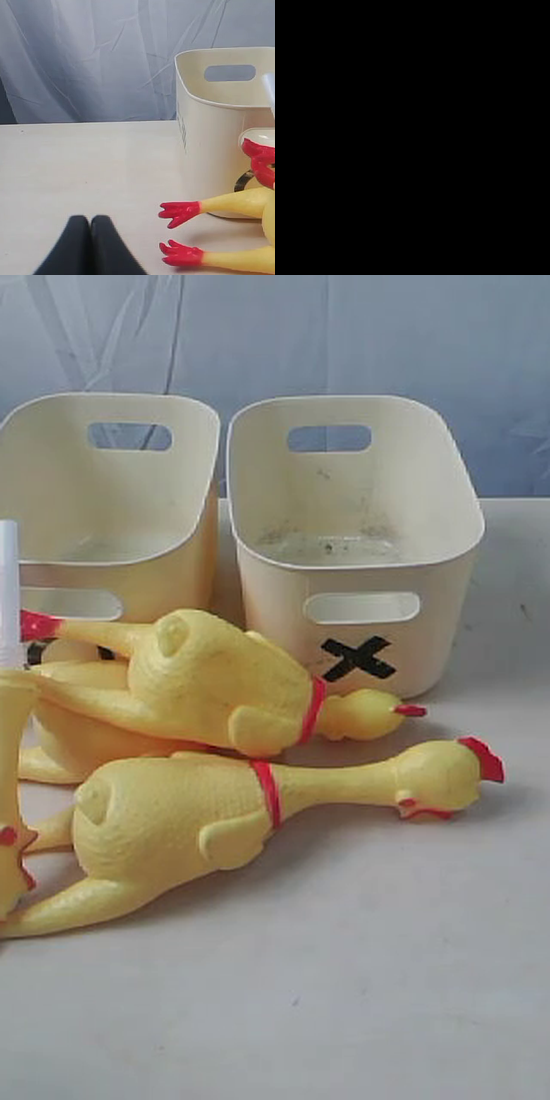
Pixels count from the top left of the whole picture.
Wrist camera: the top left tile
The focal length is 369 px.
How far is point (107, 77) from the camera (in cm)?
82.4
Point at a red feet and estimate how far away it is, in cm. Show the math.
Location: (178, 213)
Opposite edges: (158, 216), (197, 214)
Span in the image = sqrt((197 - 158)^2 + (216 - 214)^2) = 39 px
Actual span ≈ 3.9 cm
Distance from the camera = focal length * actual span / span in the image = 369 * 3.9 / 39 = 36.9 cm
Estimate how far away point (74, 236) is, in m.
0.100
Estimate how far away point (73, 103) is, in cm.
91.2
